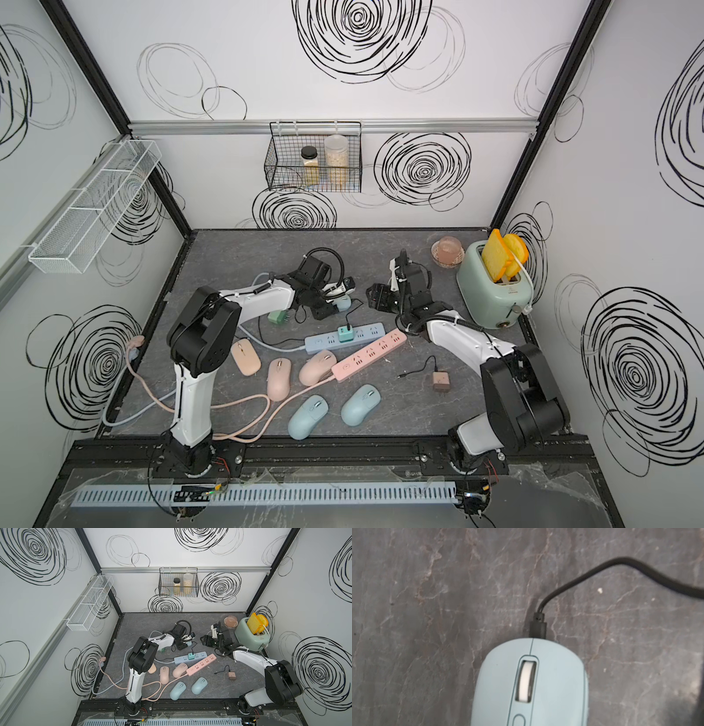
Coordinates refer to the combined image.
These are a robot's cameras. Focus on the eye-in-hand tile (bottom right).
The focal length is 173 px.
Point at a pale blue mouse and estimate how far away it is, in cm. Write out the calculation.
Position in the image: (528, 708)
Edges: (470, 720), (587, 720)
Span in pixels = 587 - 470 = 117 px
Real span ≈ 5.4 cm
Distance from the camera = focal length * real span / span in pixels = 173 * 5.4 / 117 = 8.0 cm
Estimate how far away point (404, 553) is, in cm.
13.7
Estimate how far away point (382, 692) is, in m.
0.137
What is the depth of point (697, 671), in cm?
8.9
